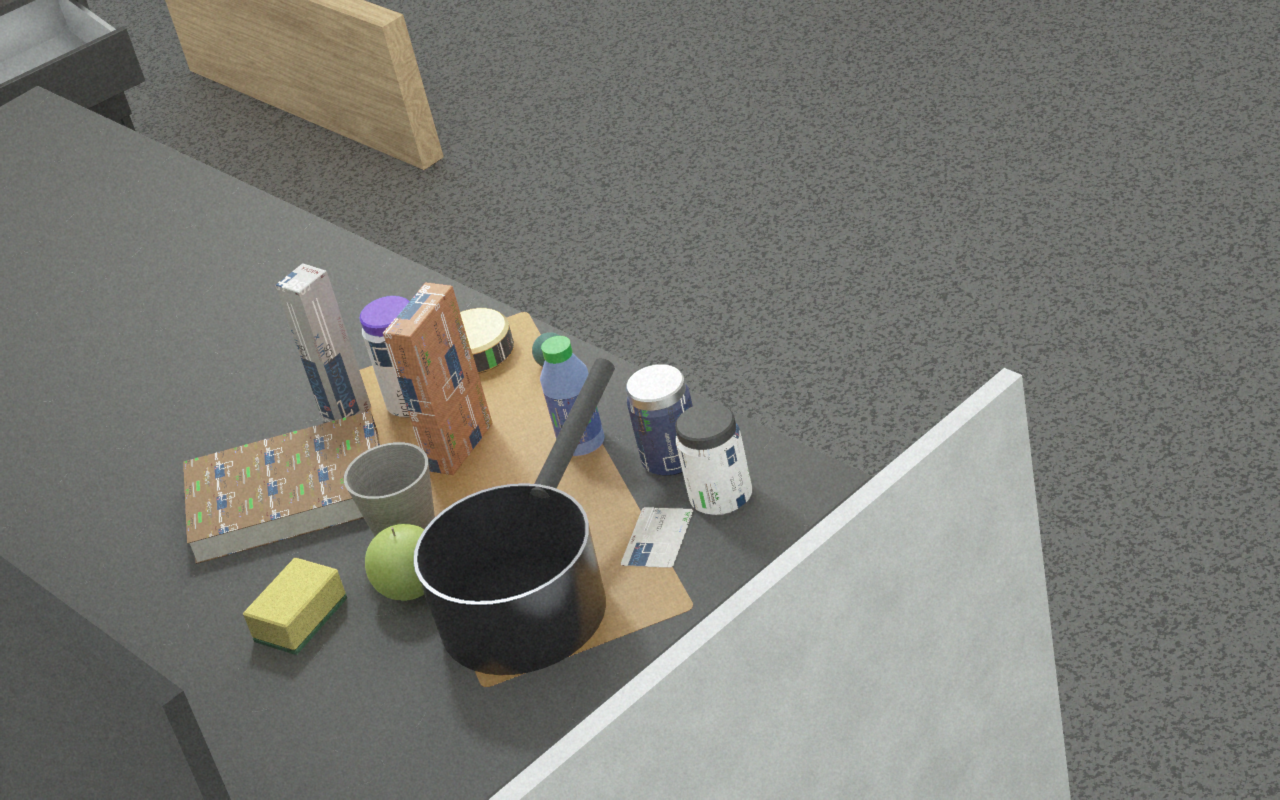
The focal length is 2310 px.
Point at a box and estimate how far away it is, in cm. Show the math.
Position in the image: (323, 343)
Edges: (298, 349), (346, 333)
Size in the image = √((346 − 298)² + (349 − 333)²) = 51 px
Real size ≈ 5.5 cm
Depth = focal length × real size ÷ size in the image = 2310 × 5.5 ÷ 51 = 249.1 cm
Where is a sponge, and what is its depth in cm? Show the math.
Position in the image: (295, 606)
Edges: (261, 643), (331, 568)
Size in the image = √((331 − 261)² + (643 − 568)²) = 103 px
Real size ≈ 10.0 cm
Depth = focal length × real size ÷ size in the image = 2310 × 10.0 ÷ 103 = 224.3 cm
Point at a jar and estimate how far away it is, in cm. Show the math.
Position in the image: (713, 459)
Edges: (700, 404), (725, 513)
Size in the image = √((725 − 700)² + (513 − 404)²) = 112 px
Real size ≈ 11.2 cm
Depth = focal length × real size ÷ size in the image = 2310 × 11.2 ÷ 112 = 231.0 cm
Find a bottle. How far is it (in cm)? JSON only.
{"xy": [566, 390], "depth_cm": 237.3}
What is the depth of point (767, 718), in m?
1.966
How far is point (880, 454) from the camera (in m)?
3.327
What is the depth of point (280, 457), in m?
2.473
